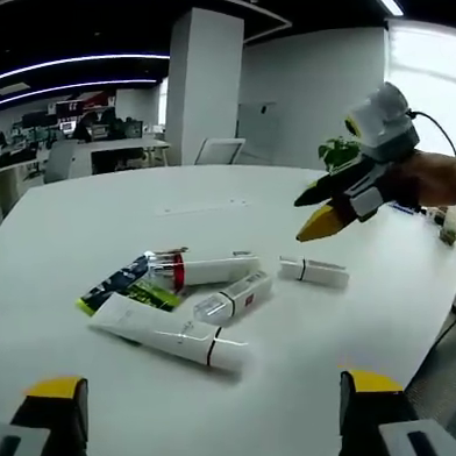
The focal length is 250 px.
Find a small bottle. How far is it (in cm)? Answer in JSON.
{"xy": [182, 268], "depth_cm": 33.2}
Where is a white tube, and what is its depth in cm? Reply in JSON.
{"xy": [185, 337], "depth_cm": 24.1}
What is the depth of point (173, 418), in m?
0.190
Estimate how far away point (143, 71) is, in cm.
466.8
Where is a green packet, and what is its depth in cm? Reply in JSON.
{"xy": [128, 283], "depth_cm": 34.2}
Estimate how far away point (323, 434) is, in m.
0.173
